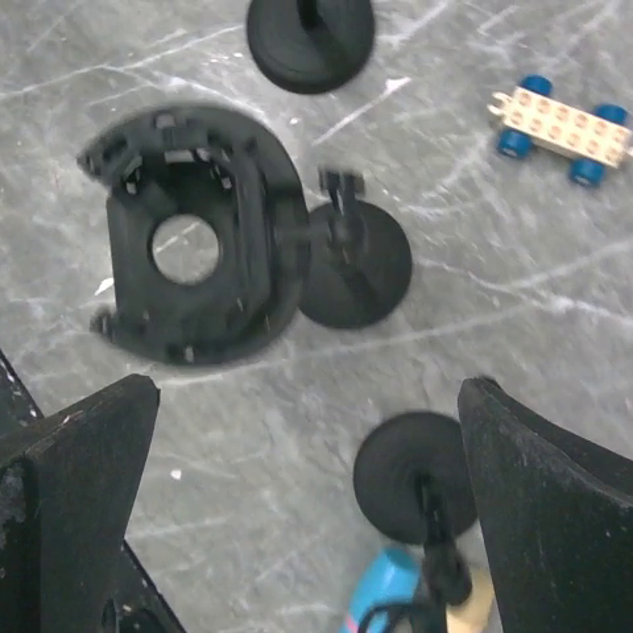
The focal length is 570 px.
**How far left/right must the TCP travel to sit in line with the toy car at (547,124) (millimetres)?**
Centering the tool tip on the toy car at (547,124) calls for a sideways translation of 180 mm right.

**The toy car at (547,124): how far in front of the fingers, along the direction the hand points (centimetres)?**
Projected onto the approach axis, the distance from the fingertips to the toy car at (547,124) comes to 32.6 cm.

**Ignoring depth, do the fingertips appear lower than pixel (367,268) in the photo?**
Yes.

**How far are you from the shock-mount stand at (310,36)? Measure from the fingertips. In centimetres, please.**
The separation between the fingertips and the shock-mount stand at (310,36) measures 40.9 cm.

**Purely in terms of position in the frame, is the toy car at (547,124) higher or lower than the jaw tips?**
In the frame, the toy car at (547,124) appears higher than the jaw tips.

